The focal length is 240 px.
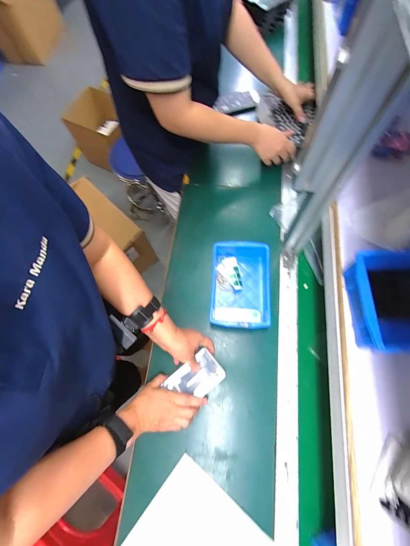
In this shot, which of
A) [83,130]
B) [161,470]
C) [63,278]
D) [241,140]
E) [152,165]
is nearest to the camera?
[63,278]

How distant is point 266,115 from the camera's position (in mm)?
747

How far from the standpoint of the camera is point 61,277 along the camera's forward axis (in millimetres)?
262

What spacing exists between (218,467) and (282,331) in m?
0.318

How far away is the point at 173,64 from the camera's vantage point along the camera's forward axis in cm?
43.2

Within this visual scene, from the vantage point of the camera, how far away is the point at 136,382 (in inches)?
33.12

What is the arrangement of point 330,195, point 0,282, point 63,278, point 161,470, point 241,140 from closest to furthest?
point 0,282
point 63,278
point 330,195
point 161,470
point 241,140

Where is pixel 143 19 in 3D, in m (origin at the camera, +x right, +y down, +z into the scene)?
(-0.092, -0.383, 0.366)

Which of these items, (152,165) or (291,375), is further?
(152,165)

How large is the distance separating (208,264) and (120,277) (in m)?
0.314

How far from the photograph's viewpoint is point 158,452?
0.511m

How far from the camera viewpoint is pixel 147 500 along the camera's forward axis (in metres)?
0.486

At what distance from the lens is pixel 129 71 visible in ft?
1.415

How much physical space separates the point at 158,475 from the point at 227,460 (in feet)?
0.479

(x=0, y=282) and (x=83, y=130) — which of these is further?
(x=83, y=130)

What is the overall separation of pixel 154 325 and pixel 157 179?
0.551m

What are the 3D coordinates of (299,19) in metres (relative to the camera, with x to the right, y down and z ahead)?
(0.337, -0.907, 0.870)

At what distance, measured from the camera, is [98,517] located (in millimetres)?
1092

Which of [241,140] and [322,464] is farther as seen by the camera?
[241,140]

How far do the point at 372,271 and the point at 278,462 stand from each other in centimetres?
42.7

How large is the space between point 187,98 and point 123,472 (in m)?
1.360

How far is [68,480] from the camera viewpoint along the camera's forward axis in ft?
1.117

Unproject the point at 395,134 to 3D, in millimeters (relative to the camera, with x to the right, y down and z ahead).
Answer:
(343, -249, 439)
